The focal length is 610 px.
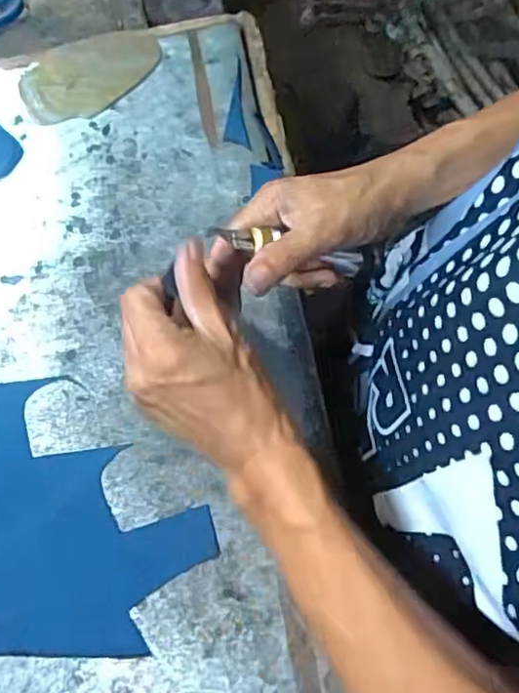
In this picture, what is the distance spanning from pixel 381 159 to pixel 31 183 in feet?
1.101

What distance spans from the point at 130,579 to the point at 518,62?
5.449 feet

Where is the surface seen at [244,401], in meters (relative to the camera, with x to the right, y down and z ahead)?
(-0.009, 0.029, 0.336)

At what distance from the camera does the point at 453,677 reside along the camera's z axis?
287 millimetres

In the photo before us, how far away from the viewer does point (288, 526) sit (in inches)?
12.58

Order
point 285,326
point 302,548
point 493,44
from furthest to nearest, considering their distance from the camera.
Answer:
point 493,44 > point 285,326 > point 302,548

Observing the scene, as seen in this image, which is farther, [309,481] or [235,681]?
[235,681]

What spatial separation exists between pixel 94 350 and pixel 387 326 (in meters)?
0.242

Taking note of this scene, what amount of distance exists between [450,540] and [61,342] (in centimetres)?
32.8

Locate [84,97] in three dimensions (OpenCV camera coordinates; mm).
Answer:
(-172, -246, 572)

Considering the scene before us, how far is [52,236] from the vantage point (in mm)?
538

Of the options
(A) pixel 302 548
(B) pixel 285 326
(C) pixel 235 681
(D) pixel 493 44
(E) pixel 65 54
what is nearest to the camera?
(A) pixel 302 548

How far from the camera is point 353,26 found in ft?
5.479

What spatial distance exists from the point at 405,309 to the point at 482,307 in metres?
0.089

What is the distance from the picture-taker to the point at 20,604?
17.68 inches

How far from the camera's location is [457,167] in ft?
1.281

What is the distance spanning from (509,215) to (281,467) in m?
0.180

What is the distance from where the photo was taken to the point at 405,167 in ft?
1.284

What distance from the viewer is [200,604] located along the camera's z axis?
45.7 centimetres

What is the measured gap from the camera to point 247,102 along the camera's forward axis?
22.38 inches

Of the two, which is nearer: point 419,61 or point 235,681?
point 235,681

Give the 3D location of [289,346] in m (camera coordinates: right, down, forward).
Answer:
(0.023, -0.002, 0.507)

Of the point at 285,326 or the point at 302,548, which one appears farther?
the point at 285,326
